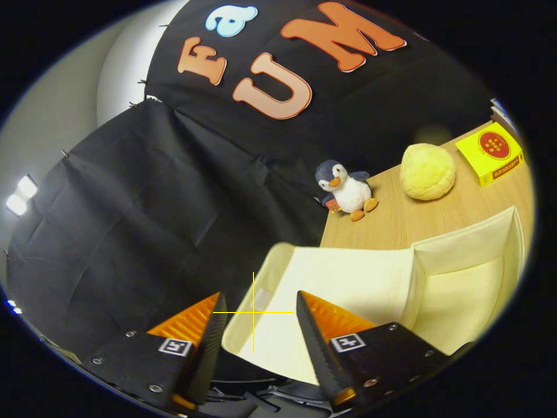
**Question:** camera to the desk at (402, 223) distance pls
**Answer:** 43.4 cm

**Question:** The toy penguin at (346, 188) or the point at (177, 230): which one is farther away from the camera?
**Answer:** the point at (177, 230)

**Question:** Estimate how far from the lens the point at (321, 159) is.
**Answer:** 85.0 cm

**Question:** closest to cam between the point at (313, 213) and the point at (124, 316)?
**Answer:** the point at (124, 316)

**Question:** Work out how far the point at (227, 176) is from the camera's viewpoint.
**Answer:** 93.5 cm

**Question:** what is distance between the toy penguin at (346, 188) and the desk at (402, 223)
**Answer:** 20.4 cm

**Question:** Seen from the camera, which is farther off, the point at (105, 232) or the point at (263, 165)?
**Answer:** the point at (263, 165)

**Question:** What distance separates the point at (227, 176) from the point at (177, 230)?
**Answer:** 39.7 cm

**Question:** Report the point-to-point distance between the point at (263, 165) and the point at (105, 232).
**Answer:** 85.6 cm

